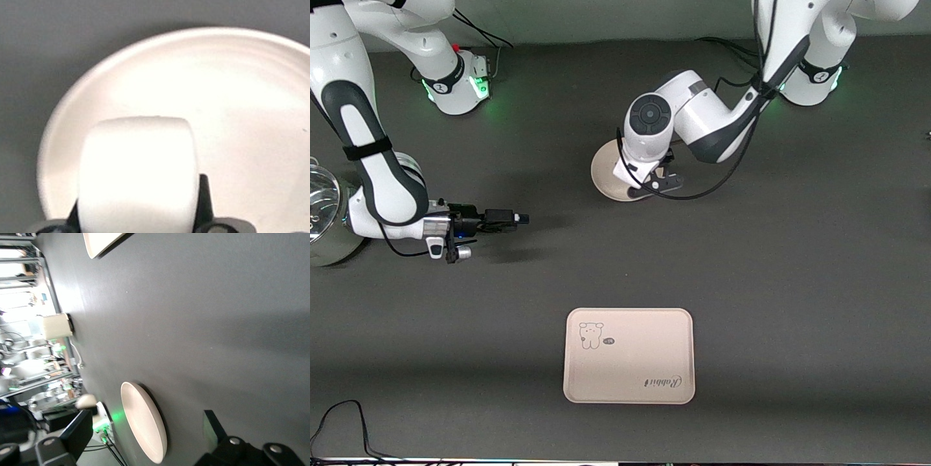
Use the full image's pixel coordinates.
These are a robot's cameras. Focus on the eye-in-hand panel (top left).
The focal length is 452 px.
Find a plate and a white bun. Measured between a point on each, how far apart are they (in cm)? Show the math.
Plate: pixel (277, 137), depth ≈ 27.3 cm
White bun: pixel (137, 212), depth ≈ 12.3 cm
Offset across the image ≈ 7.3 cm
Depth offset = 27.3 - 12.3 = 15.0 cm
Straight-line distance = sqrt(offset across the image^2 + depth offset^2) = sqrt(7.3^2 + 15.0^2) = 16.7 cm
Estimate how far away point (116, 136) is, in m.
0.135
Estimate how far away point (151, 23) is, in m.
0.249
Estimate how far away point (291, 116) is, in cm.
26.7
